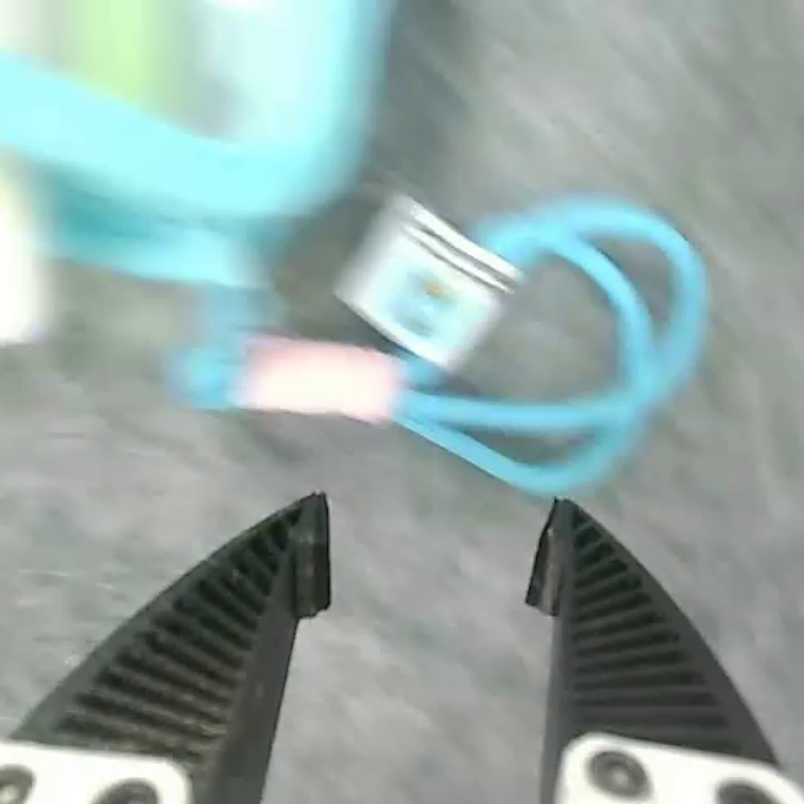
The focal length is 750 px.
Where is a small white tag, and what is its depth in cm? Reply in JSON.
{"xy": [422, 283], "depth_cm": 18.0}
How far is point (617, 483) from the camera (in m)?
0.19
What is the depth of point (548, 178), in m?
0.18
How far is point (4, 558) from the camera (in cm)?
17.5
